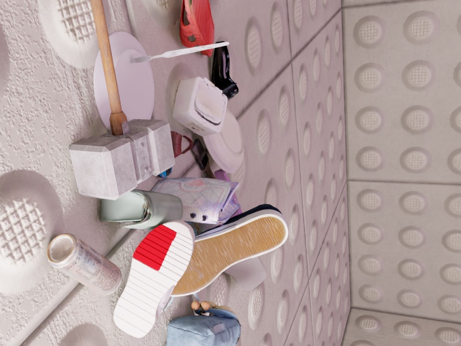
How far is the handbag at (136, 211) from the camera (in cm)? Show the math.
Edges: (99, 209), (183, 209)
True span across the line of sight ~ 14.2 cm
Span in the image = 183 - 99 = 84 px
Focal length ~ 500 px
Depth = focal length * true span / span in the image = 500 * 14.2 / 84 = 84.5 cm
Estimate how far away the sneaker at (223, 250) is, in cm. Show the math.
Edges: (172, 293), (288, 229)
True span across the line of sight ~ 26.1 cm
Span in the image = sqrt((288 - 172)**2 + (293 - 229)**2) = 132 px
Depth = focal length * true span / span in the image = 500 * 26.1 / 132 = 98.9 cm
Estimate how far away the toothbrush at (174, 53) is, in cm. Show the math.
Edges: (131, 61), (229, 43)
True span across the line of sight ~ 16.3 cm
Span in the image = sqrt((229 - 131)**2 + (61 - 43)**2) = 100 px
Depth = focal length * true span / span in the image = 500 * 16.3 / 100 = 81.5 cm
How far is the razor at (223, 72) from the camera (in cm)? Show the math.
Edges: (215, 48), (228, 99)
True span across the line of sight ~ 12.6 cm
Span in the image = sqrt((228 - 215)**2 + (99 - 48)**2) = 53 px
Depth = focal length * true span / span in the image = 500 * 12.6 / 53 = 118.9 cm
